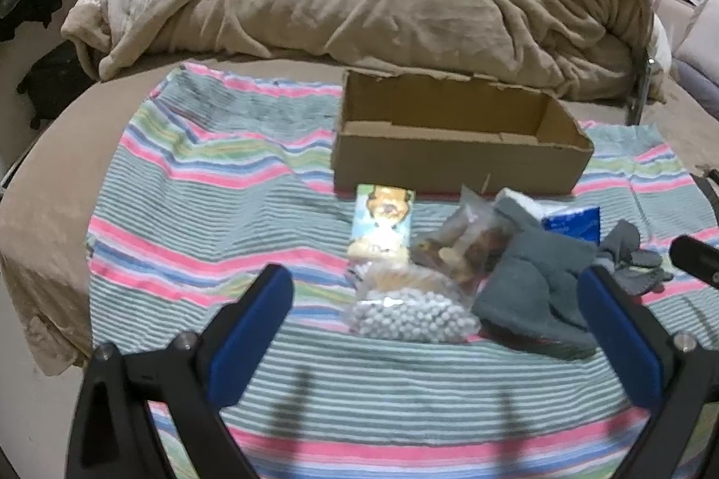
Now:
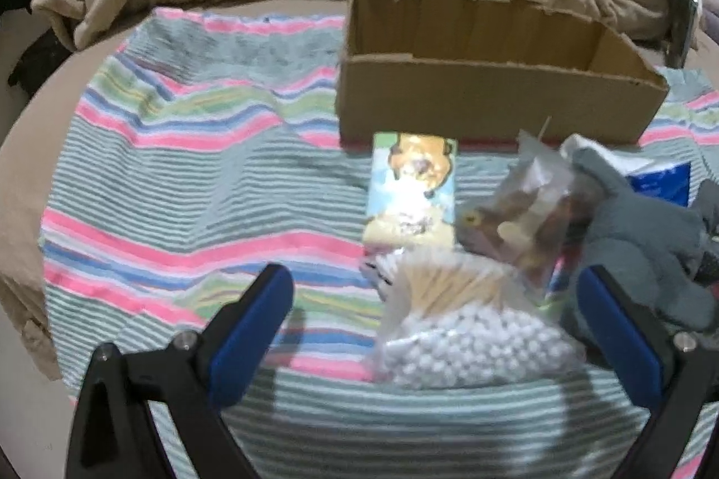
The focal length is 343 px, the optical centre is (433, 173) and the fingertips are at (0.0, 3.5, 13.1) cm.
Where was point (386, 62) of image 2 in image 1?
[369, 136]
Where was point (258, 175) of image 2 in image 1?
[273, 208]
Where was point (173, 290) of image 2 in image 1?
[204, 287]
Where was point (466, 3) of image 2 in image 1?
[434, 82]
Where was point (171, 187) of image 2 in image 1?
[202, 213]
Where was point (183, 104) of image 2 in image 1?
[208, 149]
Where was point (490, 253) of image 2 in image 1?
[431, 266]
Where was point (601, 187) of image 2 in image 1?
[514, 225]
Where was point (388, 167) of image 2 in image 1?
[366, 208]
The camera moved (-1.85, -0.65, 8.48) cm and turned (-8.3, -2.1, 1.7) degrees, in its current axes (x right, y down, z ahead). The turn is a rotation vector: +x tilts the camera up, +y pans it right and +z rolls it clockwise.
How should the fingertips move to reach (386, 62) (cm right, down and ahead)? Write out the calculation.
In image 1: (369, 136)
Lens distortion: too large to triangulate
Depth by eye ≈ 18.0 cm
Right of the camera ≈ -2.6 cm
Down from the camera ≈ -6.1 cm
Offset = (right, down, depth) - fingertips = (-2.6, -6.1, 18.0) - (0.0, 3.5, 13.1) = (-2.6, -9.6, 4.9) cm
Between the fingers? no
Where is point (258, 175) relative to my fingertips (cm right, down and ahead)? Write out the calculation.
In image 1: (273, 208)
Lens distortion: large, but it has little effect on this depth
Corrected for the turn = (273, 208) rotated by (8.3, 2.1, -1.7) degrees = (289, 162)
Shift in x = 289 - 258 = 31 px
Pixels from centre = 289 - 433 = -144 px
Depth = (focal length · move right - pixels from centre · move ahead) / shift = (343 · (-1.85) - (-144) · 8.48) / 31 = (-634.55 - (-1221.12)) / 31 = 586.57 / 31 = 18.9 cm
Right of the camera ≈ -10.6 cm
Down from the camera ≈ 0.1 cm
Offset = (right, down, depth) - fingertips = (-10.6, 0.1, 18.9) - (0.0, 3.5, 13.1) = (-10.6, -3.4, 5.8) cm
Between the fingers? no
